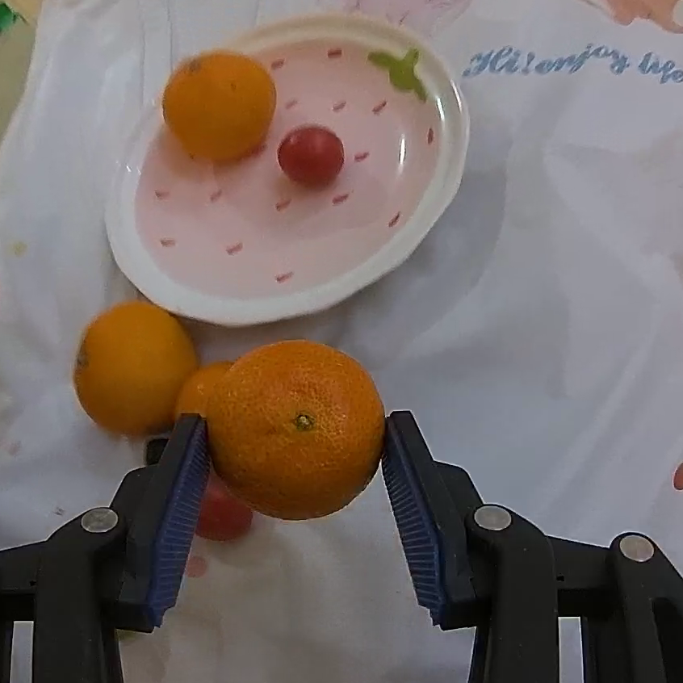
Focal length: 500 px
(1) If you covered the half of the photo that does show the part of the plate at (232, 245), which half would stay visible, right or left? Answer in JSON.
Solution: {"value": "right"}
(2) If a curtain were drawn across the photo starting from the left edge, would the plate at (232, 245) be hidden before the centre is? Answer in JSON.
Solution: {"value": "yes"}
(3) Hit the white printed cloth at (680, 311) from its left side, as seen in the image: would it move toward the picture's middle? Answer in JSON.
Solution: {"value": "no"}
